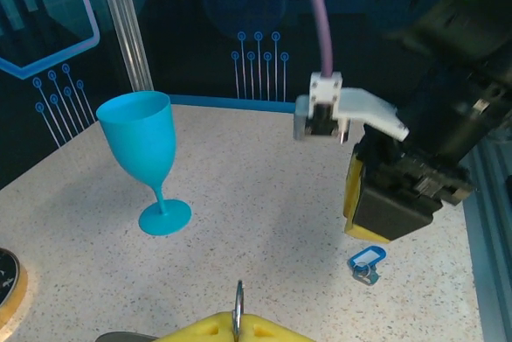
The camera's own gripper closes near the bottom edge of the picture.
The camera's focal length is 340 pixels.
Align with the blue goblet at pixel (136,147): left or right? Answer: left
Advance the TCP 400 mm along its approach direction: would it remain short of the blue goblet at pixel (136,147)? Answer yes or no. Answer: no
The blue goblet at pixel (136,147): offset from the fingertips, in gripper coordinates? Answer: left: 110 mm, down: 35 mm, forward: 287 mm
